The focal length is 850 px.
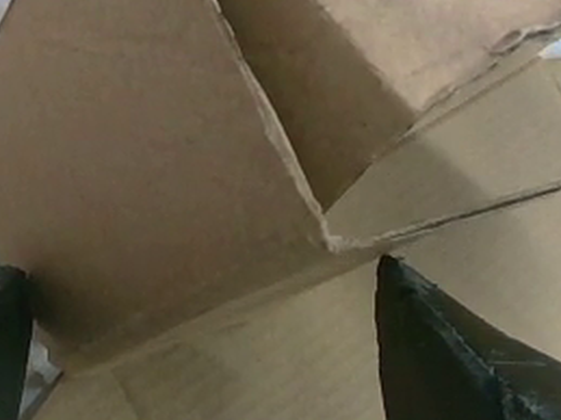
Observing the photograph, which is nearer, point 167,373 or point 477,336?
point 477,336

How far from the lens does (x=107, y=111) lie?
0.360ft

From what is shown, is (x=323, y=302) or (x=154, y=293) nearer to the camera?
(x=154, y=293)

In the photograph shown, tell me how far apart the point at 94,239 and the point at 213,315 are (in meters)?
0.021

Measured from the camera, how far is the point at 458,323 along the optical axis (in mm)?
115

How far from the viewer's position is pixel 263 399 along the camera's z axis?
0.184m

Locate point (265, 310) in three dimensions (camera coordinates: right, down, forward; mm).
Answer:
(-4, 22, 187)

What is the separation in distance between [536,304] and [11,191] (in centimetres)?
15.3

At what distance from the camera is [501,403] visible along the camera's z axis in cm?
9.0

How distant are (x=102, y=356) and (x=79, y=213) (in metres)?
0.029

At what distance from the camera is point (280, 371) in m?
0.188

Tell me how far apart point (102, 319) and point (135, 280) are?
0.016 m

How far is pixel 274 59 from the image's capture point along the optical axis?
91mm

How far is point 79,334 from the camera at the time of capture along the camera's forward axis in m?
0.139

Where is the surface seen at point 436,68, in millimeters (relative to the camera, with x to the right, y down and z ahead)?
(16, -14, 87)

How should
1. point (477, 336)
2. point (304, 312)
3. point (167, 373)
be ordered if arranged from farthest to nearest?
point (304, 312) → point (167, 373) → point (477, 336)

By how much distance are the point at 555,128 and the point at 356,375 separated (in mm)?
110

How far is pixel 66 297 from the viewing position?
0.451 feet

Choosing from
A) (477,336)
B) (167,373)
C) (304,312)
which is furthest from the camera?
(304,312)

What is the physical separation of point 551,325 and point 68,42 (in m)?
0.173

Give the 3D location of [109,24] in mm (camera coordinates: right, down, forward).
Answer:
(-21, -23, 103)

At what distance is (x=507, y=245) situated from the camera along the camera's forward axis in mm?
238

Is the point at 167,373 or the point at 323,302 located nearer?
the point at 167,373
